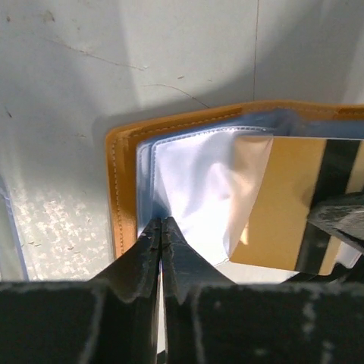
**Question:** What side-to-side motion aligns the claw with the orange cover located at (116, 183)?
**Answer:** Left by 1.7 centimeters.

